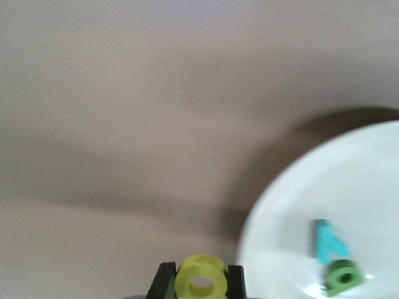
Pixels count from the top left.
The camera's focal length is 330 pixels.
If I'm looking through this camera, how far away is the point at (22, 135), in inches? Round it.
9 inches
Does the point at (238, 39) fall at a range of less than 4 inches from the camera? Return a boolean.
false
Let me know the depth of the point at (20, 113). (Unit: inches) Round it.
8 inches
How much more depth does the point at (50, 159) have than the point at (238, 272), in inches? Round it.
3 inches
